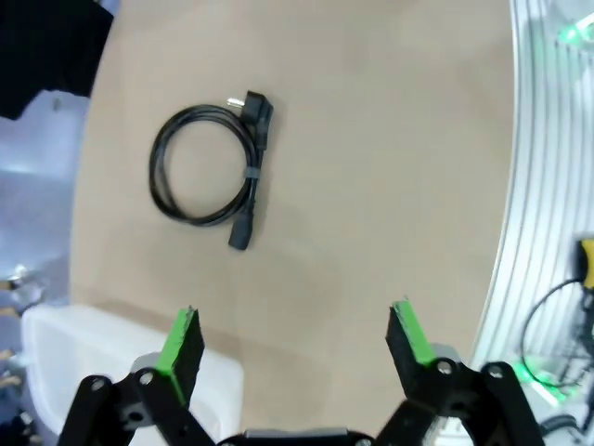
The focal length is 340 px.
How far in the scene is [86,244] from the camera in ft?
1.468

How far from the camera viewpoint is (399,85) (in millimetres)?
358

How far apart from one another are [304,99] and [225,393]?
34.4 cm

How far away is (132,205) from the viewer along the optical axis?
427mm

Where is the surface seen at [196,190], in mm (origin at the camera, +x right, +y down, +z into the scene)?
(-125, -47, 408)

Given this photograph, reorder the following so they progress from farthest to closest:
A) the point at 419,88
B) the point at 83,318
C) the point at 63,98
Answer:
the point at 63,98 → the point at 83,318 → the point at 419,88

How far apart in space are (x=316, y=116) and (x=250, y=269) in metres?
0.198

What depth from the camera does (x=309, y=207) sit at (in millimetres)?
385

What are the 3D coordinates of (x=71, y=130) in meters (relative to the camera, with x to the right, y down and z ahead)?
(-1.204, -0.525, 1.475)

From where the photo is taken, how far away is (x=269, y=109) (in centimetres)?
36.9

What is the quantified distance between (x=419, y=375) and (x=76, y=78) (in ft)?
2.719

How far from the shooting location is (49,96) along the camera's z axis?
1.497 m

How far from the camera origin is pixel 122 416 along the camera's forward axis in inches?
3.47

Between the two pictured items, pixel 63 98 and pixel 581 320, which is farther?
pixel 63 98

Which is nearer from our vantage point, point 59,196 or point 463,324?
point 463,324

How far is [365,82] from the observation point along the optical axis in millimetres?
365

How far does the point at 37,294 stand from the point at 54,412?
5.740 feet

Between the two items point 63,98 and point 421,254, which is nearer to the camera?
point 421,254

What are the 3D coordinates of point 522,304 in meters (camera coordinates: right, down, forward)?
(0.388, 0.130, 0.479)

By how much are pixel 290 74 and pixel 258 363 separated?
363 mm

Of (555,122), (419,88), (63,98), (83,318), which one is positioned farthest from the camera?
(63,98)

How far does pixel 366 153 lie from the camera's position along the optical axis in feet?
1.214

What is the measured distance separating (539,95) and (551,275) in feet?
1.037
